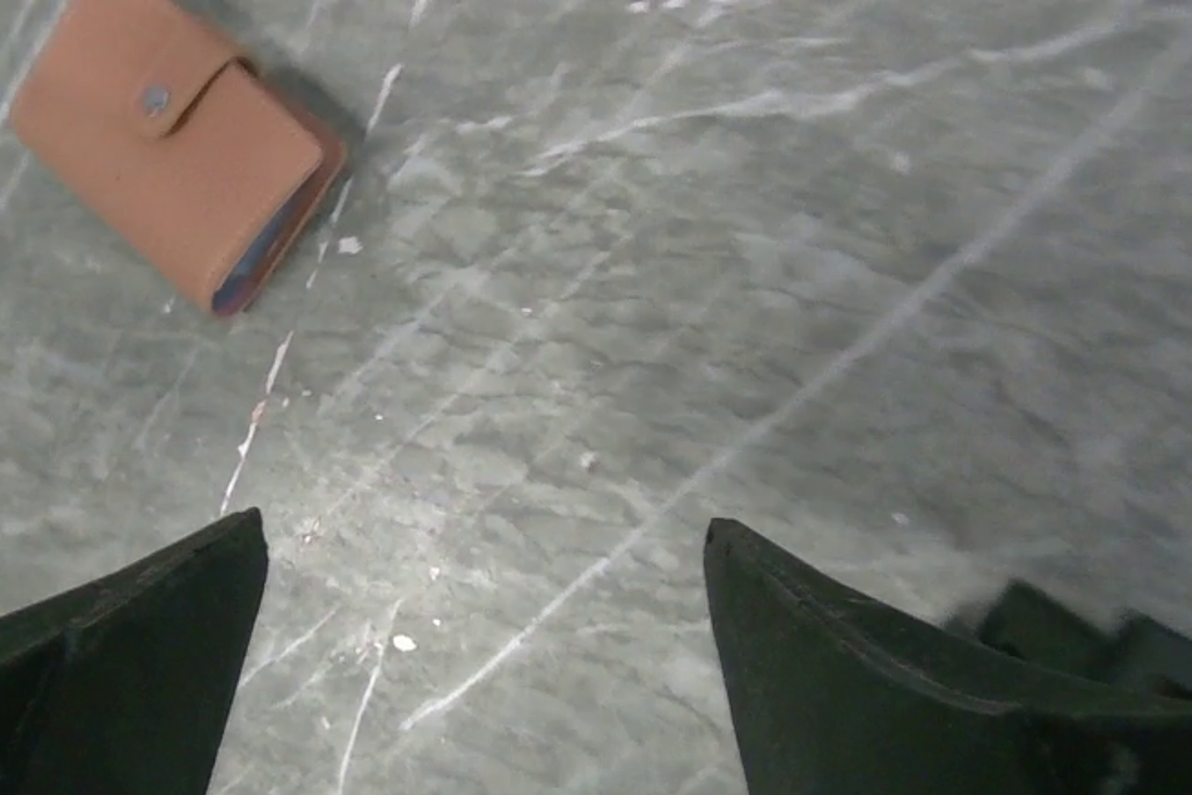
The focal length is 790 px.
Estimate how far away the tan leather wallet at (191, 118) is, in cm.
26.7
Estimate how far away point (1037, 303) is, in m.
0.23
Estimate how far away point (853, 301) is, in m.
0.24
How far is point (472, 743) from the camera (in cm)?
28.3
